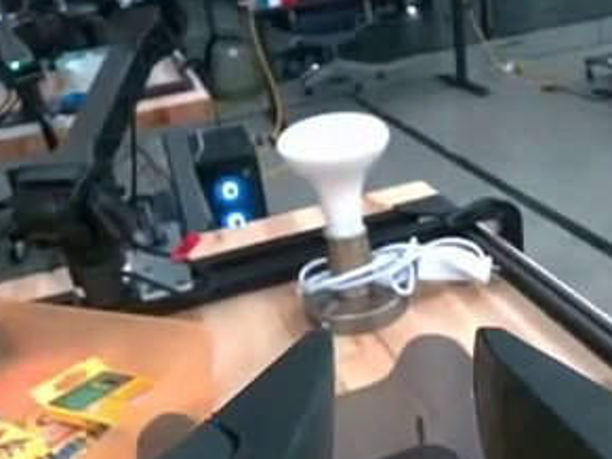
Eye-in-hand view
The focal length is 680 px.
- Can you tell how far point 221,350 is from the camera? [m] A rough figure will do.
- 0.6 m.
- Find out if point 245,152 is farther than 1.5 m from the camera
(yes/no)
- Yes.
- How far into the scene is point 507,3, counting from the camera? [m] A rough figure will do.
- 4.8 m.
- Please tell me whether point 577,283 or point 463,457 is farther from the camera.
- Point 577,283.
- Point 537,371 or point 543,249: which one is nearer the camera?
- Point 537,371.
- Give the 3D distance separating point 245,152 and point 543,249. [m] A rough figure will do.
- 1.1 m.
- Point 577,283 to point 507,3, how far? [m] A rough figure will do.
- 3.2 m.
